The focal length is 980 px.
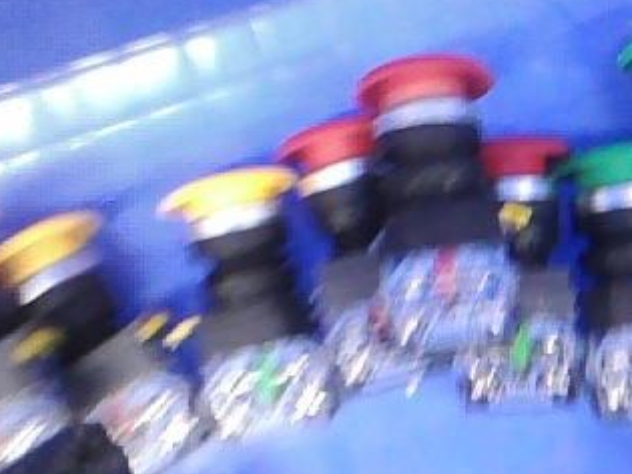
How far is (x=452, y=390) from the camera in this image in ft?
0.975

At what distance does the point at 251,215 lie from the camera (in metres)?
0.282

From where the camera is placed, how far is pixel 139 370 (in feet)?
0.909

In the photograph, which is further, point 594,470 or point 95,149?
point 95,149

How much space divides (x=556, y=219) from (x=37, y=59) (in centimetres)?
17.0

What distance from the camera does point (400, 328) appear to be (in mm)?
251

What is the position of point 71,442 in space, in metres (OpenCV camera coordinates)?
(-0.024, 0.021, 0.103)

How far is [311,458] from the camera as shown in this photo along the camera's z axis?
29.8 cm

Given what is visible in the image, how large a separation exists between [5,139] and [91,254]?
5.5cm

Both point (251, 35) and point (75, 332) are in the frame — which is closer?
point (75, 332)

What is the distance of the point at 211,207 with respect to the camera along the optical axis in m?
0.283

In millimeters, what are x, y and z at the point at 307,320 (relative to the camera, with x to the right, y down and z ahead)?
(-2, 24, 282)

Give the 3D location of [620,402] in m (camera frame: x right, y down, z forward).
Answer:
(0.084, 0.046, 0.264)

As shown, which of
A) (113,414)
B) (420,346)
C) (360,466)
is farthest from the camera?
(360,466)

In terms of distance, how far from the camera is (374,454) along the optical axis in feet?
0.972

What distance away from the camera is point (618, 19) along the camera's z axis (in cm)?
30.8

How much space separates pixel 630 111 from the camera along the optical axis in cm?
30.2

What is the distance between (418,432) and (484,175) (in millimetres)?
83

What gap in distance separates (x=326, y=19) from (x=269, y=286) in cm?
9.4

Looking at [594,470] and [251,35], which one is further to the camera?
[251,35]

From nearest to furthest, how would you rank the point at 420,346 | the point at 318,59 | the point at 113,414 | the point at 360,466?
the point at 420,346 → the point at 113,414 → the point at 360,466 → the point at 318,59

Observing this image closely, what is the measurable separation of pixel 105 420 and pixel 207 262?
2.06 inches

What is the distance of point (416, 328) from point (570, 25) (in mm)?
123
